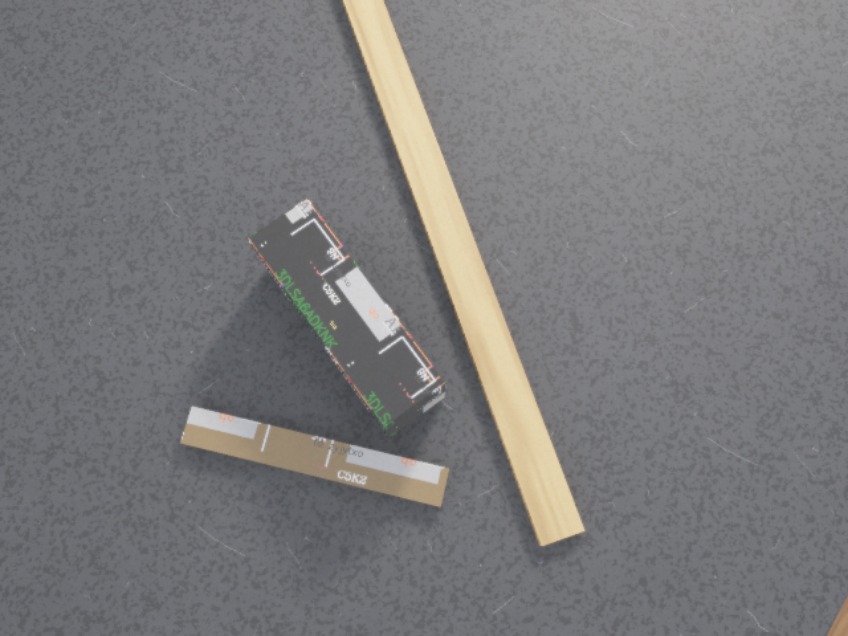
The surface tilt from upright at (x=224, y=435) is 90 degrees.
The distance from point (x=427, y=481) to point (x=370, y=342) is 0.07 m.
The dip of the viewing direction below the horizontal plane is 75 degrees.
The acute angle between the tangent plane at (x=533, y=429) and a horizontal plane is 0 degrees.
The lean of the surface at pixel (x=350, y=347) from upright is 90 degrees.
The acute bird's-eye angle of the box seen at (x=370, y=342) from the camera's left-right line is 54 degrees.
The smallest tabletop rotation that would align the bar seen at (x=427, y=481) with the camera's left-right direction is 13 degrees.
